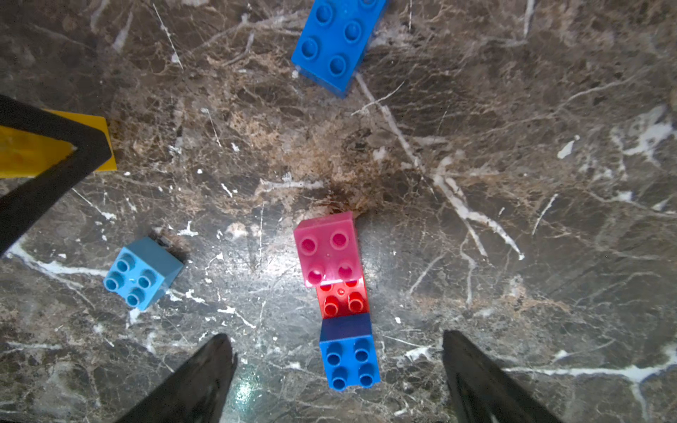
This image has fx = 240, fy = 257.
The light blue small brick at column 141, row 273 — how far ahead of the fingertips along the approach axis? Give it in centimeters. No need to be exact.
6 cm
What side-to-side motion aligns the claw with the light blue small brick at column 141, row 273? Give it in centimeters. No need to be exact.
left by 13 cm
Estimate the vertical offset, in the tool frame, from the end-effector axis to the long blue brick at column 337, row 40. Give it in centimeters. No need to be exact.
up by 11 cm
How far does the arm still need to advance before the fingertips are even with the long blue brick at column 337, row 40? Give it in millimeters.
82 mm
